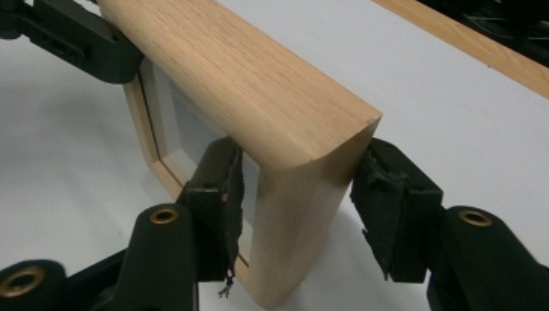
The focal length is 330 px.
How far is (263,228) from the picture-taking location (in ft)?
0.33

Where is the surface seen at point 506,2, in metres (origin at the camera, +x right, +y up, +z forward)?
(1.110, 0.736, 1.575)

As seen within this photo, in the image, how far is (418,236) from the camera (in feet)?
0.25

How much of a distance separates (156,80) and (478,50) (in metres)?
0.39

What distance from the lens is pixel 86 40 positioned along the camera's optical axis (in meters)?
0.12

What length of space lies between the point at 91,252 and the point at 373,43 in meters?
0.31

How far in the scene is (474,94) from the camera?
295 millimetres

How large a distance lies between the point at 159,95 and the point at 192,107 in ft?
0.10

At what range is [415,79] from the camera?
0.30m

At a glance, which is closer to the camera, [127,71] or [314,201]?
[314,201]

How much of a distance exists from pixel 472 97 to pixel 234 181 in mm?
287

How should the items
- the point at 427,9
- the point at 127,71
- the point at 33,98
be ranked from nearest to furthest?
1. the point at 127,71
2. the point at 33,98
3. the point at 427,9

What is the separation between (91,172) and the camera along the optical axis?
0.694ft

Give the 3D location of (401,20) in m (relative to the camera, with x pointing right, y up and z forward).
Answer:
(0.145, 0.154, 0.372)

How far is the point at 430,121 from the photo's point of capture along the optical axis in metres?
0.27

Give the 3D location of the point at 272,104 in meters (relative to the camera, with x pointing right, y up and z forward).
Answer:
(-0.001, 0.013, 0.082)

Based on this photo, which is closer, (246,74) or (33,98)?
(246,74)

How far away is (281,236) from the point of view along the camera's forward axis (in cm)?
9.7

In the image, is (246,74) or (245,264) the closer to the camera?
(246,74)

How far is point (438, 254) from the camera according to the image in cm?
7.3

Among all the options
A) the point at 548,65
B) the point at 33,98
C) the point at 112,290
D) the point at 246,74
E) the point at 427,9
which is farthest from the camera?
the point at 548,65

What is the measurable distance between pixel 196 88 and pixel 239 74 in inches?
0.48

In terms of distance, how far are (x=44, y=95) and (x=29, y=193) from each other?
9.3 centimetres
